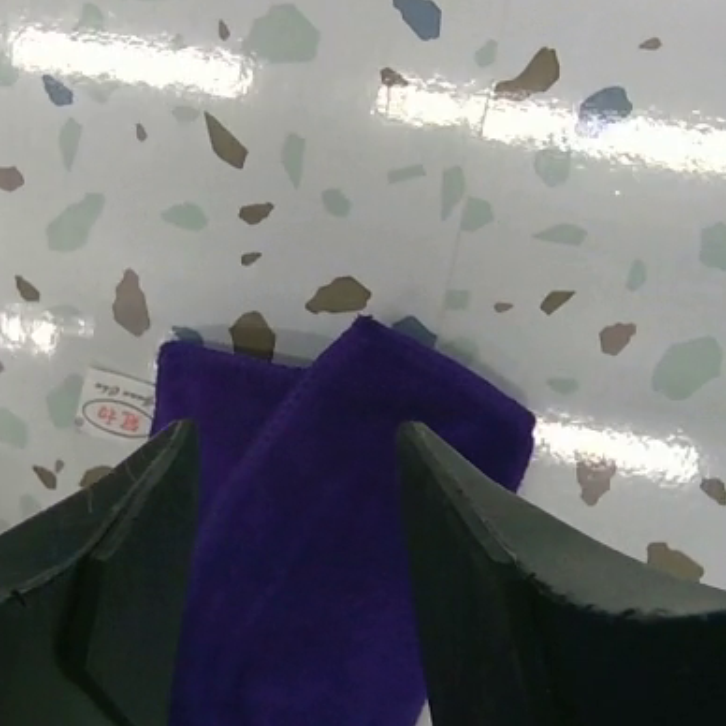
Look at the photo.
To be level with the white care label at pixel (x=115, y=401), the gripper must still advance 6.1 cm.
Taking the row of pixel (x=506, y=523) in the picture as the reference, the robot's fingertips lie above it.
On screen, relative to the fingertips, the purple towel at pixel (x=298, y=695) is lower.
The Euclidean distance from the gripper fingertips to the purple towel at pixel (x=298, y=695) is 12.9 cm.
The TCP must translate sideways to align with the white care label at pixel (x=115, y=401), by 6.1 cm left.
